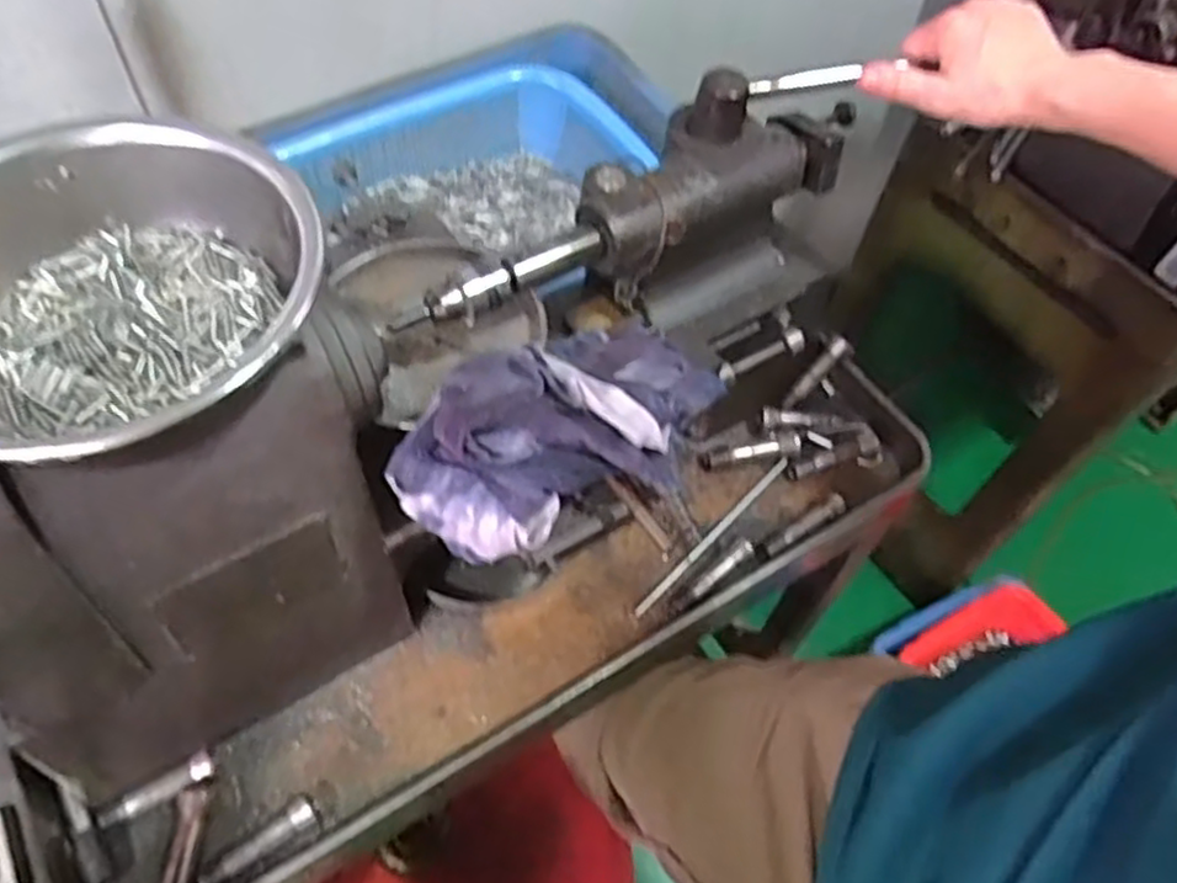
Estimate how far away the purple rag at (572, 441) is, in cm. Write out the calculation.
Opposite edges: (400, 508), (714, 368)
Physical size across the view ≈ 18.3 cm
Apparent size = sqrt((714 - 400)^2 + (508 - 368)^2) = 344 px
Focal length ≈ 850 px
Distance from the camera = focal length * physical size / apparent size = 850 * 18.3 / 344 = 45.2 cm
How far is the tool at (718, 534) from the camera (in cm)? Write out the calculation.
Opposite edges: (788, 458), (635, 618)
Physical size across the view ≈ 17.3 cm
Apparent size = sqrt((788 - 635)^2 + (618 - 458)^2) = 221 px
Distance from the camera = focal length * physical size / apparent size = 850 * 17.3 / 221 = 66.5 cm
